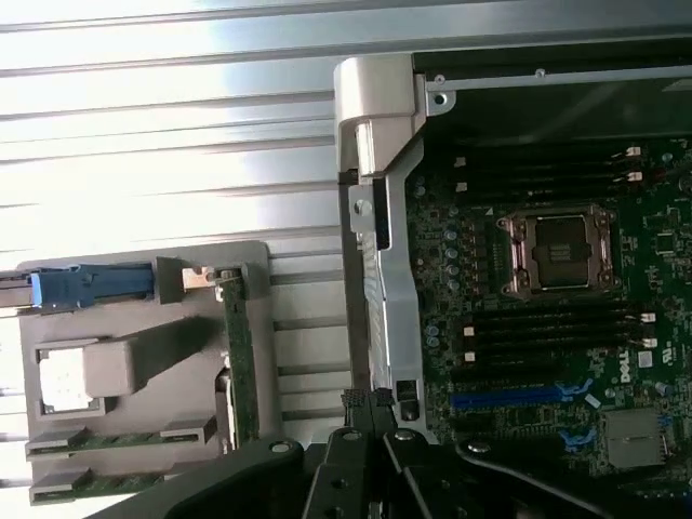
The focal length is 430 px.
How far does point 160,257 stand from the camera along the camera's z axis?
33.5 centimetres

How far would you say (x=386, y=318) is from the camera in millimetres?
205

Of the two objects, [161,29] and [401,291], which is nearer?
[401,291]

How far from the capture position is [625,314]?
0.353 meters

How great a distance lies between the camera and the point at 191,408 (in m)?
0.360

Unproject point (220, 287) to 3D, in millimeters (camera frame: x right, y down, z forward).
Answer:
(-84, 15, 288)

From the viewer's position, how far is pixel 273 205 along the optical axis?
37.2 centimetres

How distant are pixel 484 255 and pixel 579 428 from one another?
6.61 inches

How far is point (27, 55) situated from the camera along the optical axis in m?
0.371

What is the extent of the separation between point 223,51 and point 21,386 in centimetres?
34.2

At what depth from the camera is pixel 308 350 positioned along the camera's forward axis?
1.219 ft

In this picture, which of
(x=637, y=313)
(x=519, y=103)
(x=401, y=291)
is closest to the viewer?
(x=401, y=291)

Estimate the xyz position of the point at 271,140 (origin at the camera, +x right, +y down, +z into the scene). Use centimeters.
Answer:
(-6.4, -10.9, 37.1)

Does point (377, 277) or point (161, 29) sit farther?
point (161, 29)

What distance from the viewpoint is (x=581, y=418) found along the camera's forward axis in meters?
0.357

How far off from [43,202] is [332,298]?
26.7 centimetres

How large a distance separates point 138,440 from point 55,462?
0.080 m

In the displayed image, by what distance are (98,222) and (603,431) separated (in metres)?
0.469

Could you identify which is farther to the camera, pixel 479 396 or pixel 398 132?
pixel 479 396

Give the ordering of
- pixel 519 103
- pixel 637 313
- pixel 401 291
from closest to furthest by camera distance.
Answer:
1. pixel 401 291
2. pixel 519 103
3. pixel 637 313

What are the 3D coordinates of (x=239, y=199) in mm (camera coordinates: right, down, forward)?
(-92, -57, 371)

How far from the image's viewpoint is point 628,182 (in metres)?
0.345

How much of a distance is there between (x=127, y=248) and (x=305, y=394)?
20.1cm
